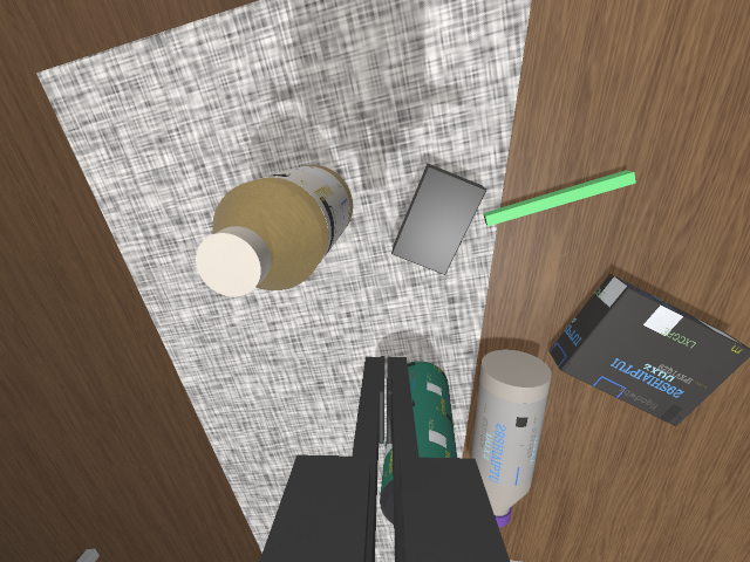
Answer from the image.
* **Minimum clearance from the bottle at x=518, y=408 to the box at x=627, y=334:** 0.3 inches
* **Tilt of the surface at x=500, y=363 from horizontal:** 90°
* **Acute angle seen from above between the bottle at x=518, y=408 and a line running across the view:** 89°
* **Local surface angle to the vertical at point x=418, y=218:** 90°
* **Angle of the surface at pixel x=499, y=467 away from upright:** 71°
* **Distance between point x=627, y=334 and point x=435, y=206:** 7.0 inches
